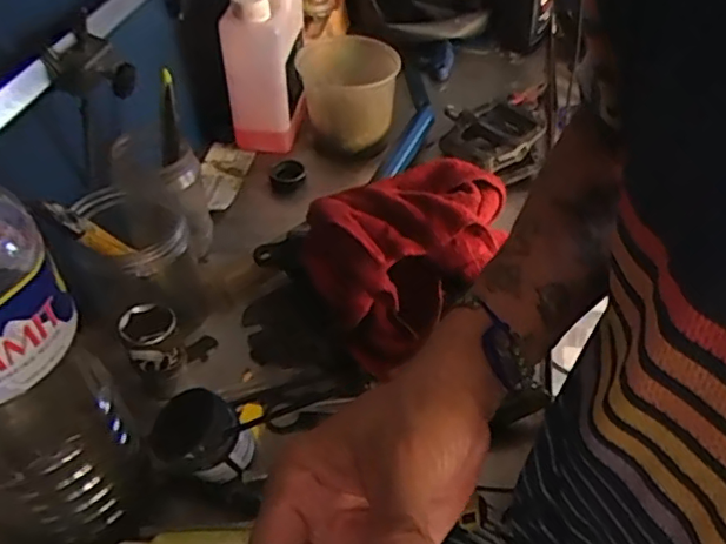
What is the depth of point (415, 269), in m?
0.535
